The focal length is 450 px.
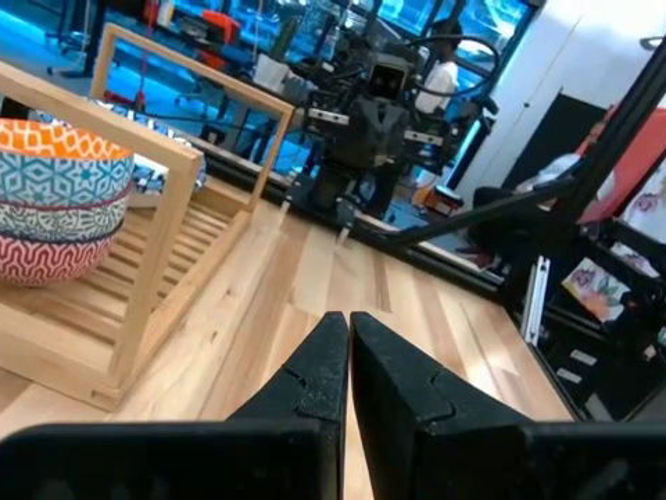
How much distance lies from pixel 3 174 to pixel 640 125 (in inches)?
31.97

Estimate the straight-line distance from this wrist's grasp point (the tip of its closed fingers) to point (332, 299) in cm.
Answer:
44.2

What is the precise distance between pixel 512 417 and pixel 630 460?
0.95 inches

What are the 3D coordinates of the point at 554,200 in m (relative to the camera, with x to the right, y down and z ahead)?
(0.376, -0.084, 0.786)

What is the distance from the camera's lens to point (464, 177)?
19.165 ft

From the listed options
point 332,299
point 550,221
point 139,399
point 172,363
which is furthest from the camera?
point 550,221

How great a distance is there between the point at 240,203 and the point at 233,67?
191.72 inches

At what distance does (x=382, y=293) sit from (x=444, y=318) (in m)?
0.102

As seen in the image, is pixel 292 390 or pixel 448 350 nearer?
pixel 292 390

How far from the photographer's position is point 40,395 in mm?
257

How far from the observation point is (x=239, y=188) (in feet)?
2.532

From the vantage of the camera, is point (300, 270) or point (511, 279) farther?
point (511, 279)

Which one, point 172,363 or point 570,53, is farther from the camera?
point 570,53

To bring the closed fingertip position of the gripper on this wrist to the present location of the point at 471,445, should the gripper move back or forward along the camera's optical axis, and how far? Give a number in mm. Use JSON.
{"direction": "back", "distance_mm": 64}

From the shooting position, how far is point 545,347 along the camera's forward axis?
0.839 m

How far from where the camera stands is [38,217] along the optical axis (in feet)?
0.946

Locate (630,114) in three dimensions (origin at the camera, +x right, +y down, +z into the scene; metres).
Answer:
(0.445, -0.203, 0.697)

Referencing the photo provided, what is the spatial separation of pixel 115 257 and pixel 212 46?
5.155 metres

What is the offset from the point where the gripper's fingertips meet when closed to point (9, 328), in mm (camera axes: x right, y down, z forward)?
(-197, 26, 144)

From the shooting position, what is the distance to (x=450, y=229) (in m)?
0.783

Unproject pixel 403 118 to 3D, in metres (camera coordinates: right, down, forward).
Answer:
(0.088, -0.166, 0.578)

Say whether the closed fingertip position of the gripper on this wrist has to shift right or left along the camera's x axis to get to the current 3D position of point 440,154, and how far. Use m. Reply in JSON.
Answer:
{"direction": "right", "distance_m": 0.137}

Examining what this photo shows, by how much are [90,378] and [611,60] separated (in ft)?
20.285

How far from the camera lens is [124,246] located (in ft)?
1.454

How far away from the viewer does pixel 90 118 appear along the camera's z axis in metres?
0.207

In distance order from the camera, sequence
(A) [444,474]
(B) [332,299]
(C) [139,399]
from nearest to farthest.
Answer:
(A) [444,474], (C) [139,399], (B) [332,299]

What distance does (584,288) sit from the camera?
361.9cm
